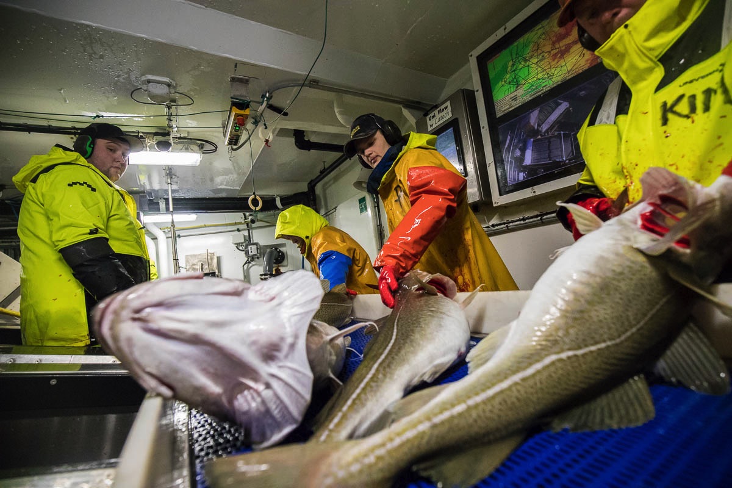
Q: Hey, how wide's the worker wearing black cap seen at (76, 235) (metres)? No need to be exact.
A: 0.5
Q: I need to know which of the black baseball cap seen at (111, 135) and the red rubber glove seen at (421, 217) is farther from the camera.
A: black baseball cap
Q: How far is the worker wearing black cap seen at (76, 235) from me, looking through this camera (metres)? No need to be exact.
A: 1.3
